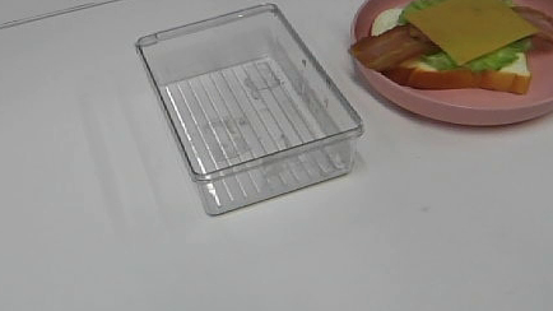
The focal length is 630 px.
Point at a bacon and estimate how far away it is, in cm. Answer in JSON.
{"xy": [384, 51], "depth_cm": 53.6}
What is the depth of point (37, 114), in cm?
56.9
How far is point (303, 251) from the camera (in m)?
0.447
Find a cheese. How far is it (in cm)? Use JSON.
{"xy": [474, 23], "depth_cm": 55.0}
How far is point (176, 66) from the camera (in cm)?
58.1
